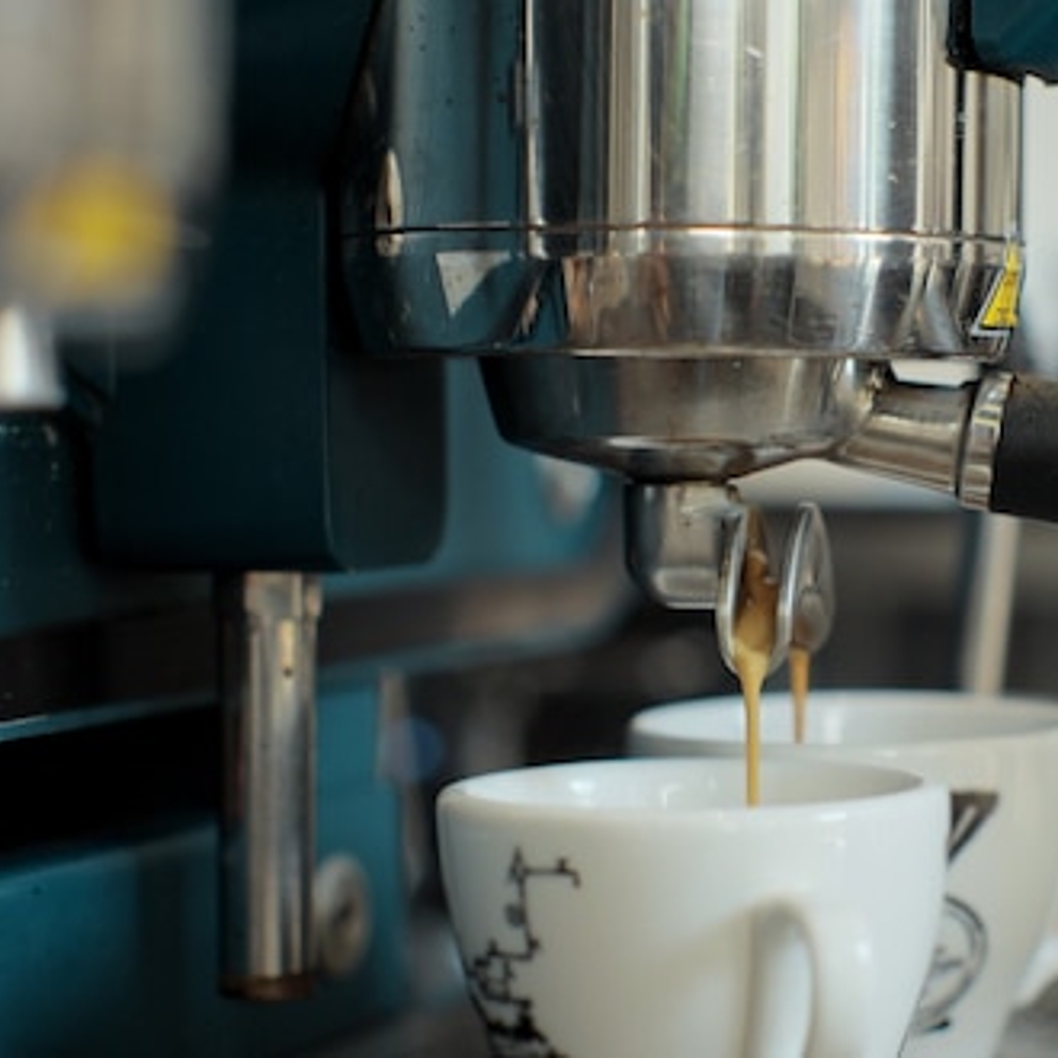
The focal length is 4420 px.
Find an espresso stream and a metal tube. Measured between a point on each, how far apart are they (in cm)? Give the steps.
Espresso stream: pixel (761, 655), depth: about 70.2 cm
Metal tube: pixel (267, 783), depth: about 73.2 cm
Offset in the image plane: about 8.5 cm
Depth offset = 73.2 - 70.2 = 3.0 cm
Total distance = sqrt(offset in the image plane^2 + depth offset^2) = sqrt(8.5^2 + 3.0^2) = 9.0 cm
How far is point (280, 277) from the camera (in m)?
0.71
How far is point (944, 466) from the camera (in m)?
0.69
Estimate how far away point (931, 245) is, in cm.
67.7
